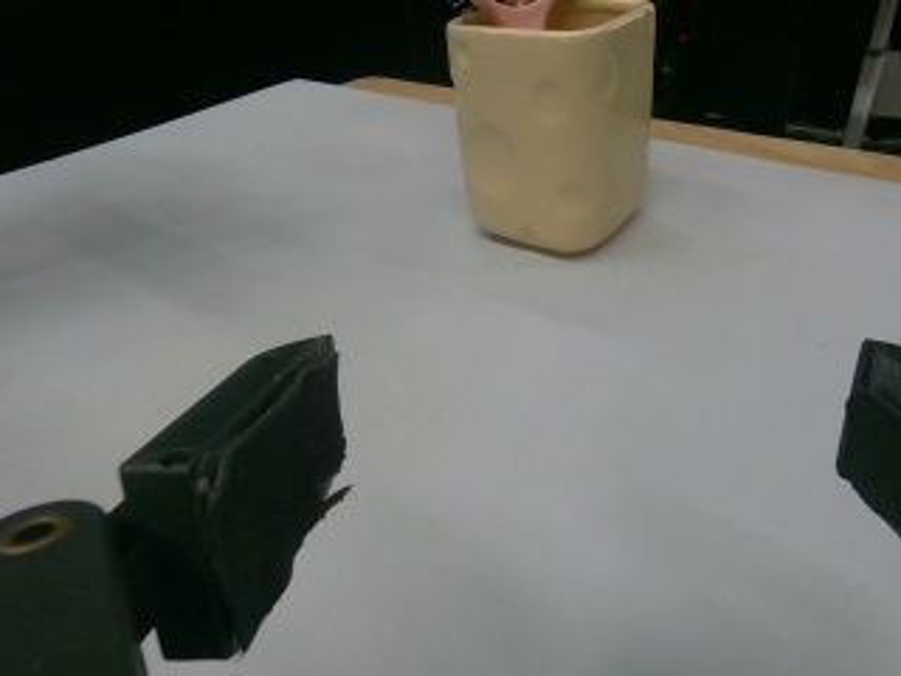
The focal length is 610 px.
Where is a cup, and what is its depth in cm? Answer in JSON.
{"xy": [556, 83], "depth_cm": 26.7}
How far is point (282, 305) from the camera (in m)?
0.308
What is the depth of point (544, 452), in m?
0.221
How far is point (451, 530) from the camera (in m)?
0.197
